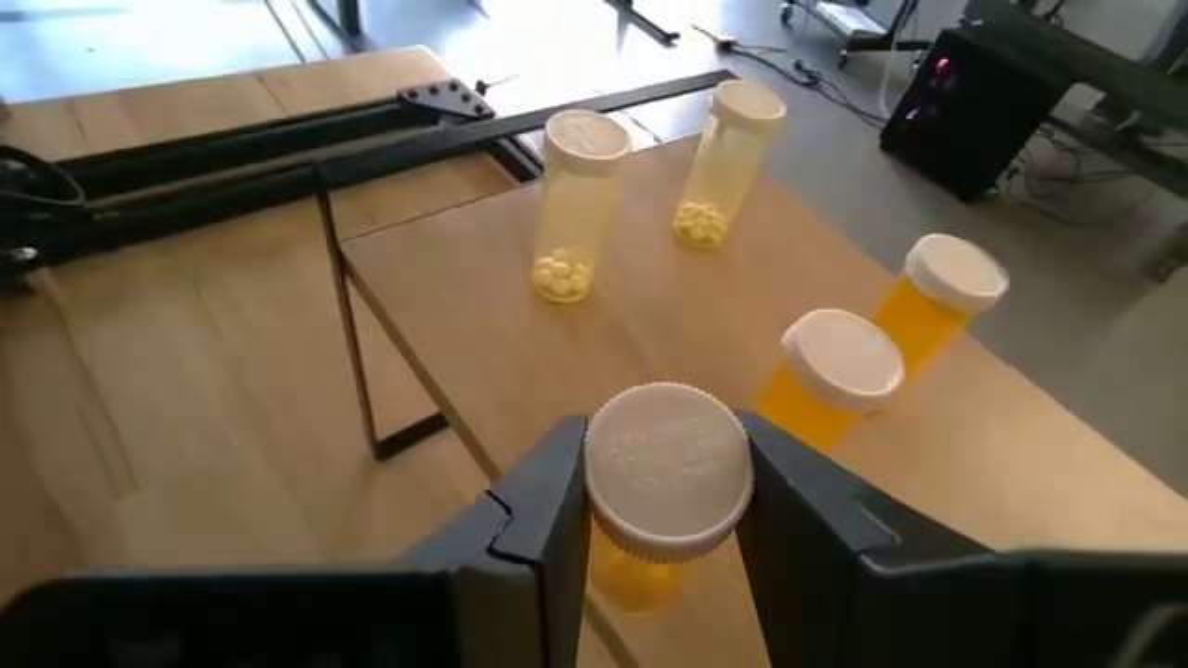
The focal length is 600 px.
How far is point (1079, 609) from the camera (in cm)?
3.6
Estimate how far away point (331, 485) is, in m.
0.303
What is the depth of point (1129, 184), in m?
2.682
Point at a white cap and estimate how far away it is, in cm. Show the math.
Position in the image: (671, 474)
Edges: (669, 383), (669, 561)
Size in pixels = 561 - 383 = 178 px
True size ≈ 2.6 cm
Distance from the camera = focal length · true size / size in pixels = 600 · 2.6 / 178 = 8.8 cm
